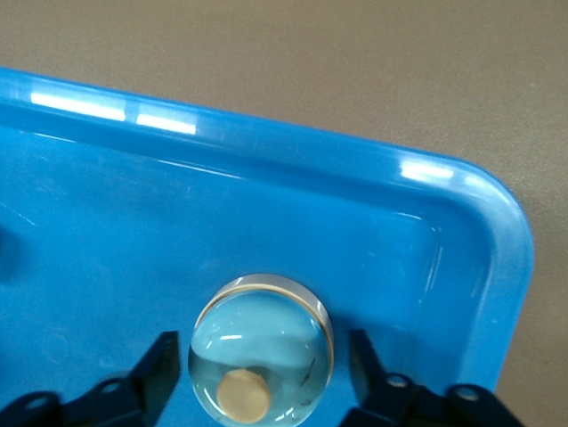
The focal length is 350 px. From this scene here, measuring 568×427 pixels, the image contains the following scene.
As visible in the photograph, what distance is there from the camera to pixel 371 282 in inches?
6.01

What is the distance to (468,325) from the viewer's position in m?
0.12

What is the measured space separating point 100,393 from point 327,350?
80 mm

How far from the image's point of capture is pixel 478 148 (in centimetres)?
14.4

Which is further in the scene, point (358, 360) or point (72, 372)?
point (72, 372)

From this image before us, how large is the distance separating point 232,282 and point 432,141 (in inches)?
4.25

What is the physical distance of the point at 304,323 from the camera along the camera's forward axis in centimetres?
13.2

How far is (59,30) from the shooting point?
164mm

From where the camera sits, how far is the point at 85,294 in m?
0.17

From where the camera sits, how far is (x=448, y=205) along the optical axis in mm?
123

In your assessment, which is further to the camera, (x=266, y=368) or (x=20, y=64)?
(x=20, y=64)

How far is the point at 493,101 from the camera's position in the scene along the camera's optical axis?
141 mm

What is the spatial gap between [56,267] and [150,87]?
4.05 inches

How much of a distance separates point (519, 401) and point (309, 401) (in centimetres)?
10.1

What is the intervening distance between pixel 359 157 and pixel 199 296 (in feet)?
0.33

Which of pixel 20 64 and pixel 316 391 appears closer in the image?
pixel 316 391

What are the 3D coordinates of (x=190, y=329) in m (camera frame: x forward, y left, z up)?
(0.168, 0.046, -0.057)

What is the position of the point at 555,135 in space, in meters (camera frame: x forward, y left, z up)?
(0.140, -0.111, 0.032)

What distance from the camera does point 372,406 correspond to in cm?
9.3

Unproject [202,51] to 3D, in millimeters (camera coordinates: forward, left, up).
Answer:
(155, 37, 73)

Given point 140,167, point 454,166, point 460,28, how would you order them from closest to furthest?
point 454,166
point 460,28
point 140,167

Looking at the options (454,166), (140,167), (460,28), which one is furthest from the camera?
(140,167)

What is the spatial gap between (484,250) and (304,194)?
73mm
